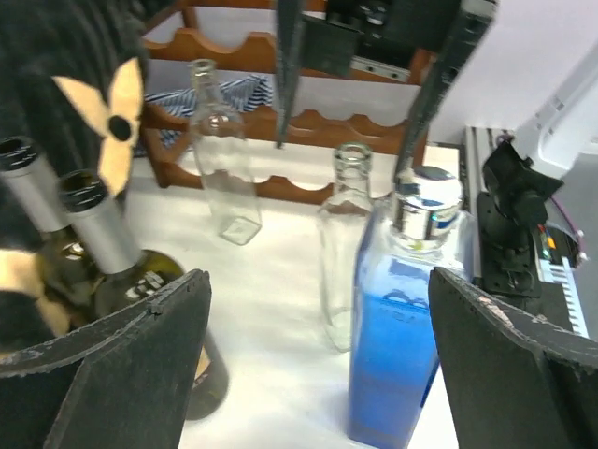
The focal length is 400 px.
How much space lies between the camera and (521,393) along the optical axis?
0.077 m

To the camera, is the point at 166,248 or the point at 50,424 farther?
the point at 166,248

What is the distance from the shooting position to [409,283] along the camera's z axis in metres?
0.213

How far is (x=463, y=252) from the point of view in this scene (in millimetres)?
211

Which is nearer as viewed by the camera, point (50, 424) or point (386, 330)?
point (50, 424)

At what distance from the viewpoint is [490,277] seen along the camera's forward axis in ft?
1.692

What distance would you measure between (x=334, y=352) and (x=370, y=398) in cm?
15.2

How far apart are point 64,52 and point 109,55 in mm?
56

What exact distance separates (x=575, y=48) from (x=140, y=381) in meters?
0.811

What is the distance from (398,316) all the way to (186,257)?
419 millimetres

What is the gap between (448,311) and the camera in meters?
0.122

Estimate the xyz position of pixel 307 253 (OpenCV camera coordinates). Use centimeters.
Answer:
(1.4, 4.2, 58.0)

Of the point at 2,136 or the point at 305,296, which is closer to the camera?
the point at 2,136

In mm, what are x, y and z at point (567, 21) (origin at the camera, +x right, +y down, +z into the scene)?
(431, -327, 618)

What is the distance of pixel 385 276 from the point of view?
0.708ft

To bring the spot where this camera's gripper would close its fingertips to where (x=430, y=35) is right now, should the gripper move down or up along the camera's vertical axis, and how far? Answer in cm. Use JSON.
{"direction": "up", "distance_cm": 14.7}

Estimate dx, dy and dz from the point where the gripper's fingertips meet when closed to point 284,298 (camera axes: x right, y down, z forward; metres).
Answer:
(-0.025, 0.077, 0.378)

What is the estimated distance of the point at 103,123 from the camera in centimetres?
47.4

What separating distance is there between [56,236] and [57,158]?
0.133 m

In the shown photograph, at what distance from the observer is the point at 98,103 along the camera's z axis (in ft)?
1.524

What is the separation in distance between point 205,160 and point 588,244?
54.1 cm

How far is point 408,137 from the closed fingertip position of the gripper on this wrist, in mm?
172

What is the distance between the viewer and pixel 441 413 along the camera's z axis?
0.410 metres

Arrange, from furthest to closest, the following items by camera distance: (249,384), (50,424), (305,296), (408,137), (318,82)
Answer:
(318,82), (305,296), (249,384), (408,137), (50,424)

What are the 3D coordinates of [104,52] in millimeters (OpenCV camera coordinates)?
(-218, -193, 465)

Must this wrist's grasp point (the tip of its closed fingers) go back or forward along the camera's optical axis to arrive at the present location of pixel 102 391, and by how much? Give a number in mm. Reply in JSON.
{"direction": "back", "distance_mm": 71}

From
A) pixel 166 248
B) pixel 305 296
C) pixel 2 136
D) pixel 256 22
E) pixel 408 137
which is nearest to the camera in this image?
pixel 408 137
